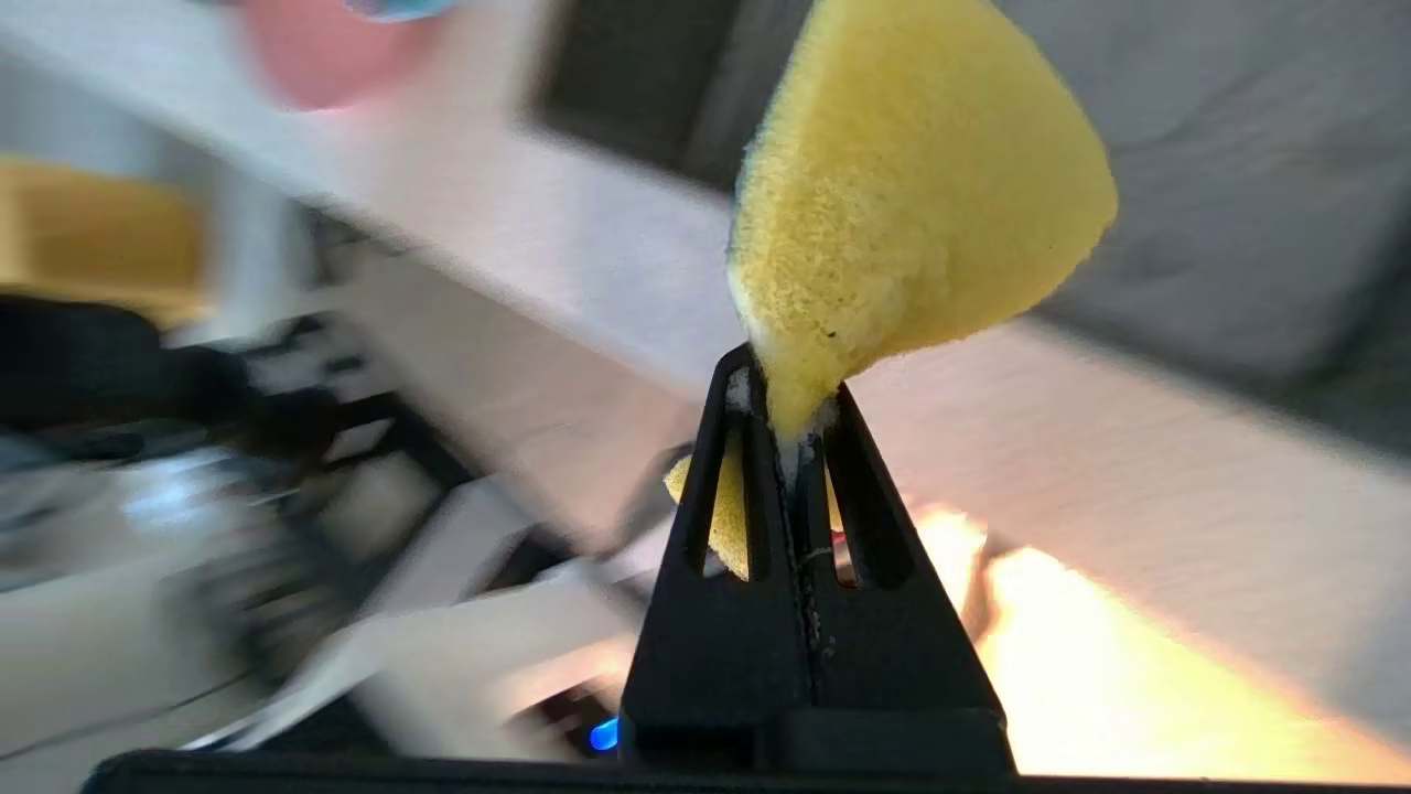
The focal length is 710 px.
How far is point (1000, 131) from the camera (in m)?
0.10
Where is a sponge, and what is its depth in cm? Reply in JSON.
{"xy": [928, 191], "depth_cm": 9.6}
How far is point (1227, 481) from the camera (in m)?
0.30
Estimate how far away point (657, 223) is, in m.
0.41
